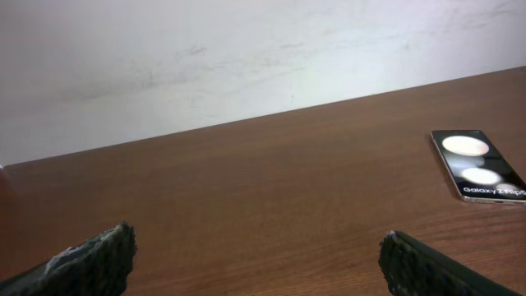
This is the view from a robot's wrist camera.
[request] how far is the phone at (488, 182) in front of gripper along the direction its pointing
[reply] 205 millimetres
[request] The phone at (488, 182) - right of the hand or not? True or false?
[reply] true
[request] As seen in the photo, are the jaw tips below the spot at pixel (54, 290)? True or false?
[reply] false
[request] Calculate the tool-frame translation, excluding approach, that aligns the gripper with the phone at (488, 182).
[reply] 278 millimetres right, then 108 millimetres down
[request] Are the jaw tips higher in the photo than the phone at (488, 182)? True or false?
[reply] false
